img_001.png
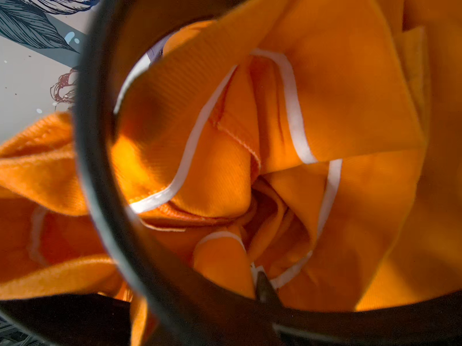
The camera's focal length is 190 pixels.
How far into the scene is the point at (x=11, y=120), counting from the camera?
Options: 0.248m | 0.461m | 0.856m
0.461m
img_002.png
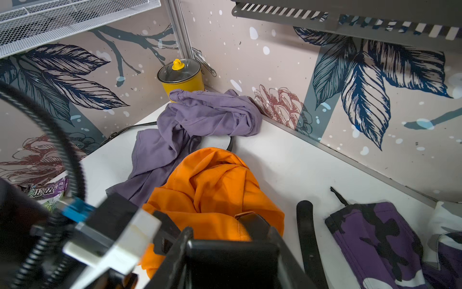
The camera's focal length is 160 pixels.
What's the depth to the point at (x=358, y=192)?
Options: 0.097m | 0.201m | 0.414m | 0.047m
0.414m
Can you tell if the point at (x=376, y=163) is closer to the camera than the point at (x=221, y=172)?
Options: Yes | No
No
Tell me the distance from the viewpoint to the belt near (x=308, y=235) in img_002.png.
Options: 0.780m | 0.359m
0.359m
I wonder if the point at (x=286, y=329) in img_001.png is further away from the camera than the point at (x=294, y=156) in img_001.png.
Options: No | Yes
No
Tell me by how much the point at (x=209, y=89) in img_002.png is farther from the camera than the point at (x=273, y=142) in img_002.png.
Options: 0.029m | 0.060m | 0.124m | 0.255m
0.255m
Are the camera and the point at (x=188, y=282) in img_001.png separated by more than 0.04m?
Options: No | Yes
Yes
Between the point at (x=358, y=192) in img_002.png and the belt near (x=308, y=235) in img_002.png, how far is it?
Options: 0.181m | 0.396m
0.181m
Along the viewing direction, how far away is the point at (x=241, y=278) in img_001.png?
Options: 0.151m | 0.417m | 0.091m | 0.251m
0.091m
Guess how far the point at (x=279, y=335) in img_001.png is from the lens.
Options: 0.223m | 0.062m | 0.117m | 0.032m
0.062m
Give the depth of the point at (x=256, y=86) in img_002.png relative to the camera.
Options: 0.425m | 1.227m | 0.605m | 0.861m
0.605m
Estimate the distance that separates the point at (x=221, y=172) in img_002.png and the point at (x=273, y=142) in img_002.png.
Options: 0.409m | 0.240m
0.240m
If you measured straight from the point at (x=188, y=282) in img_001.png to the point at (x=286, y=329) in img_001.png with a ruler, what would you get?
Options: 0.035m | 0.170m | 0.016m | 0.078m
0.035m
